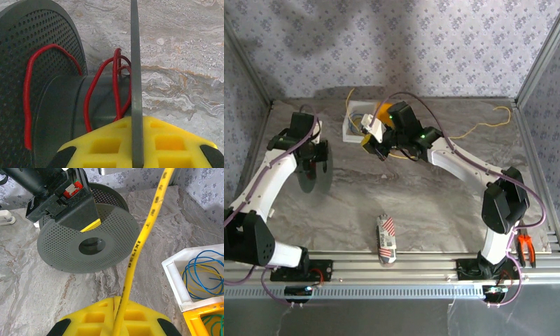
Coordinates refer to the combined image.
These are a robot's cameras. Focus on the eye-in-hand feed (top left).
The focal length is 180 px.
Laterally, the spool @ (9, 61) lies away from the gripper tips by 7.0 centimeters to the left.
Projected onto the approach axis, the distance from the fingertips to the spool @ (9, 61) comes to 2.0 centimeters.
